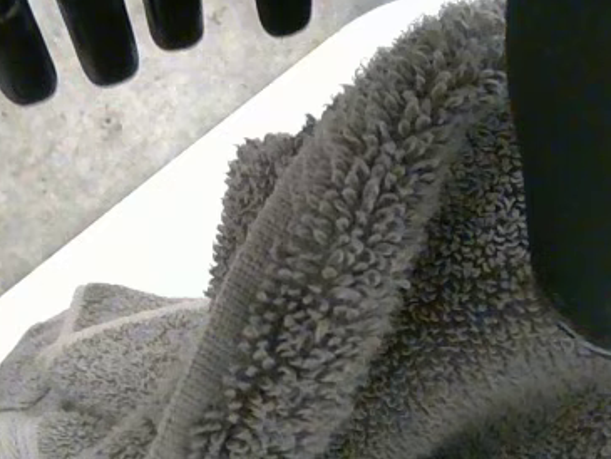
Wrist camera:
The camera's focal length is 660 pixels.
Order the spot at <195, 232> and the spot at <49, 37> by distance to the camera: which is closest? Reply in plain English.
The closer one is the spot at <195, 232>.

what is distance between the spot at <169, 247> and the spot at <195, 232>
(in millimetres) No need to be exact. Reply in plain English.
About 24 mm apart.

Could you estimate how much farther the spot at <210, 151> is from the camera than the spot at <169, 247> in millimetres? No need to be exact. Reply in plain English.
Just about 177 mm.

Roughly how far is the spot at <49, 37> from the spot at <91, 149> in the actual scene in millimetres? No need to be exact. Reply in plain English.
My estimate is 120 mm.

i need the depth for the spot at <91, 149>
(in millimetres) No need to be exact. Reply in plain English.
The camera is 686 mm from the spot at <91, 149>.

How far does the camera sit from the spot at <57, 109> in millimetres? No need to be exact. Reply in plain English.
The camera is 662 mm from the spot at <57, 109>.

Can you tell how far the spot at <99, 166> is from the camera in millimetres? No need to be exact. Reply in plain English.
About 691 mm from the camera.

